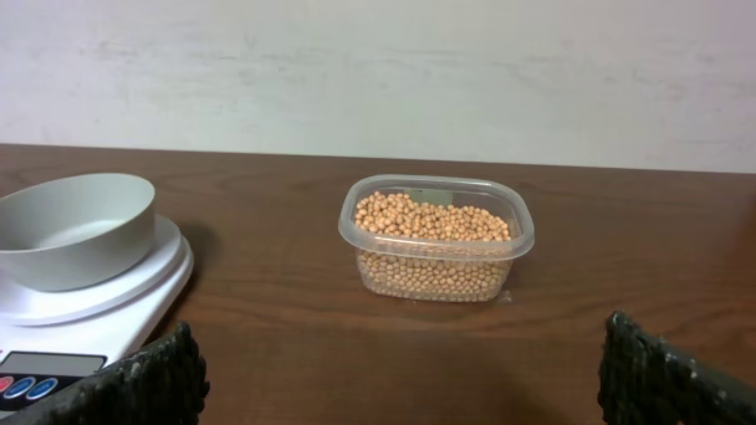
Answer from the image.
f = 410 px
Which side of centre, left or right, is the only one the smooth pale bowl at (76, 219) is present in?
left
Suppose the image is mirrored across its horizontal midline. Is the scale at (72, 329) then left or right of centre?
left
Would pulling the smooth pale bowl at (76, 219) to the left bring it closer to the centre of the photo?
no
